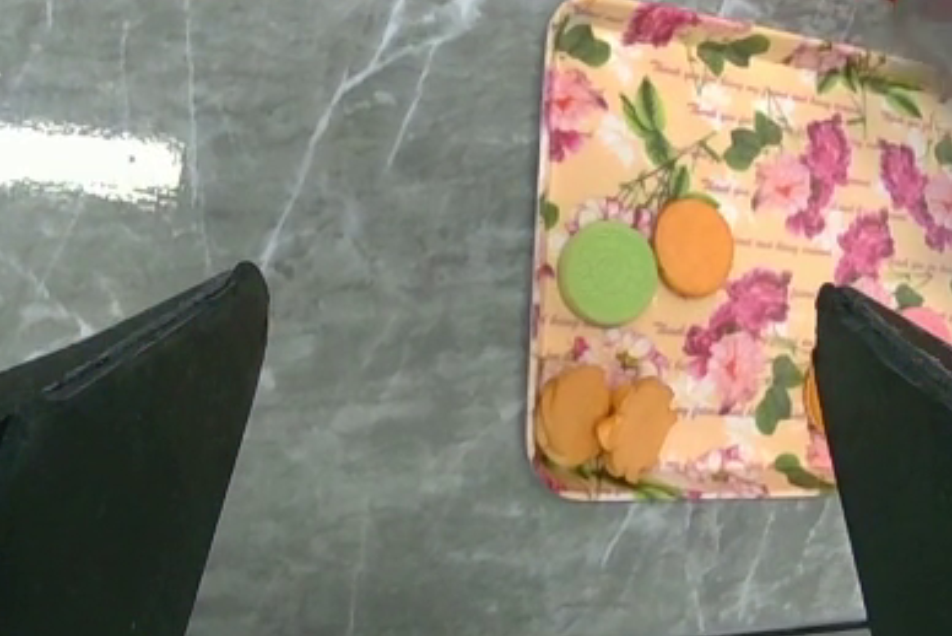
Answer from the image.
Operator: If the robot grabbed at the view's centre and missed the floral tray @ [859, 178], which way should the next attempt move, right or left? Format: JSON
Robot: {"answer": "right"}
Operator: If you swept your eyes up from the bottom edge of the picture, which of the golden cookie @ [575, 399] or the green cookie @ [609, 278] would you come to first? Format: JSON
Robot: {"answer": "the golden cookie"}
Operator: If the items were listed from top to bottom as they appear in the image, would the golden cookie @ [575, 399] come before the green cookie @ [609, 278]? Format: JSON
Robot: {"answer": "no"}
